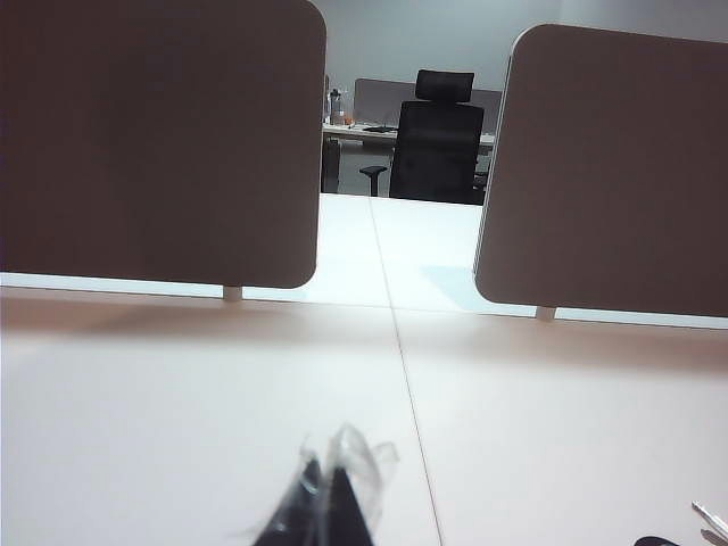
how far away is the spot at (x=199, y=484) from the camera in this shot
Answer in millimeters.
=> 352 mm
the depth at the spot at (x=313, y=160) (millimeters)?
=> 567 mm
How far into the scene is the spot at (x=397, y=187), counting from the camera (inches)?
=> 115.7 in
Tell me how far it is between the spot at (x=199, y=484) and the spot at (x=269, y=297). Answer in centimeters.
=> 33.0 cm
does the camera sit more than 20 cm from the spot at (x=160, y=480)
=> Yes
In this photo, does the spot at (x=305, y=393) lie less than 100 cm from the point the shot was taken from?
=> Yes
